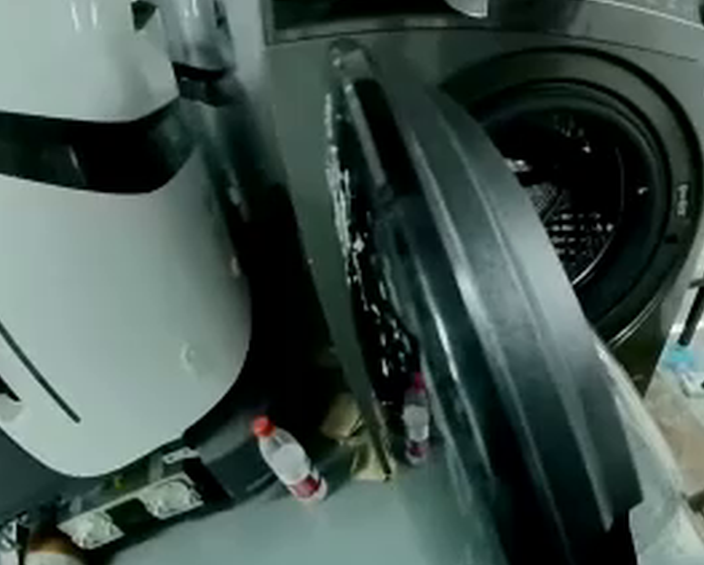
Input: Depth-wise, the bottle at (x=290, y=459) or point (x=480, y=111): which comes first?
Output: point (x=480, y=111)
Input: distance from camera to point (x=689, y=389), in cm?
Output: 99.8cm
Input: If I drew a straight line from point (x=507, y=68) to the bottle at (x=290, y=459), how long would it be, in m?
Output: 0.655m
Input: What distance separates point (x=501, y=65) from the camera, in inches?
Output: 15.3in
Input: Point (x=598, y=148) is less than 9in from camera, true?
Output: nope
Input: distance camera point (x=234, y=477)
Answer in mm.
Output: 722mm
